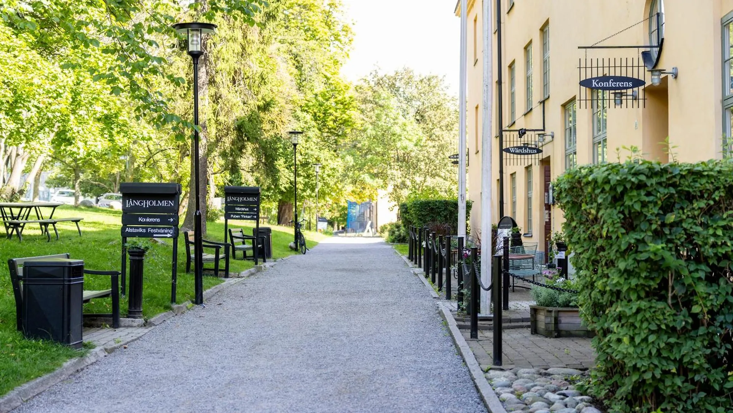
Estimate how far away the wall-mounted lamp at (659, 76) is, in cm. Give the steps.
Edges: (650, 78), (677, 75)
Actual span ≈ 37.1 cm
Span in the image = sqrt((677 - 650)^2 + (78 - 75)^2) = 27 px
Focal length ≈ 710 px
Distance from the camera = focal length * actual span / span in the image = 710 * 37.1 / 27 = 975.6 cm
